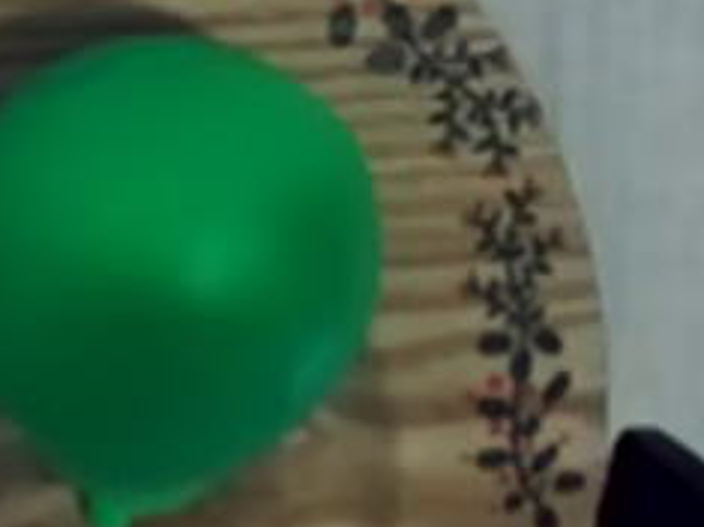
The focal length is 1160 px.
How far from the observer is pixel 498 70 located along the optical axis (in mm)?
227

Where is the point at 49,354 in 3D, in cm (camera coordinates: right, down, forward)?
(-4.6, 1.4, 17.1)

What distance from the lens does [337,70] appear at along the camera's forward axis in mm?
215

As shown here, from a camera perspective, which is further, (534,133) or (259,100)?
(534,133)

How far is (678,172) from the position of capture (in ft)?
0.90

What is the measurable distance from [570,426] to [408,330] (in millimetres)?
48

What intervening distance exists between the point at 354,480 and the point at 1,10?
0.396ft

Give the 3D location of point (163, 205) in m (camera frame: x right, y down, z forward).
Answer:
(-0.027, -0.008, 0.167)

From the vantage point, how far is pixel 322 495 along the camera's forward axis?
0.793ft

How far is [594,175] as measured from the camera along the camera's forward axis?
26.4 centimetres

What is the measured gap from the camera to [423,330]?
0.24 meters

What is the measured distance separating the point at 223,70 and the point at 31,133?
0.03 metres

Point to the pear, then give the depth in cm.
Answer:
(160, 270), 16.7 cm

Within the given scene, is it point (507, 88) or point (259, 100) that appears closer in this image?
point (259, 100)

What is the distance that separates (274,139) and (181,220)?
1.9cm

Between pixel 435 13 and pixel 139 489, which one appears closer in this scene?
pixel 139 489

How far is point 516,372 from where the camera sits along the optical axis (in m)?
0.25

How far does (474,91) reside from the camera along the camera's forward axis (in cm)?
22.6
